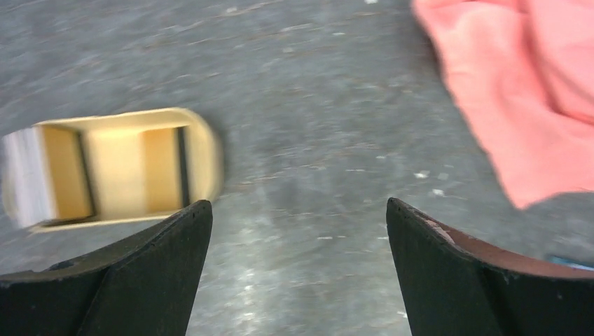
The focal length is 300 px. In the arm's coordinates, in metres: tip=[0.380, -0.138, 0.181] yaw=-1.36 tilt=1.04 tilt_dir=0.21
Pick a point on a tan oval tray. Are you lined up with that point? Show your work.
Tan oval tray: pixel (205, 149)
Spot straight below the gripper: (299, 212)
Offset right in the picture ≈ -0.097 m
Offset up in the picture ≈ 0.064 m
Picture right, in the arm's axes = (cos(yaw), sin(yaw)) = (cos(-1.36), sin(-1.36)) = (0.209, -0.978)
Picture up, in the arm's axes = (-sin(yaw), cos(yaw)) = (0.978, 0.209)
Move = offset right × picture right + offset up × picture up = -0.097 × (0.209, -0.978) + 0.064 × (0.978, 0.209) = (0.042, 0.108) m
New position = tip + move = (0.380, -0.138) + (0.042, 0.108) = (0.422, -0.030) m
Distance to move = √(0.042² + 0.108²) = 0.116 m
Lined up (within 0.02 m)? 0.116 ≥ 0.02, so no
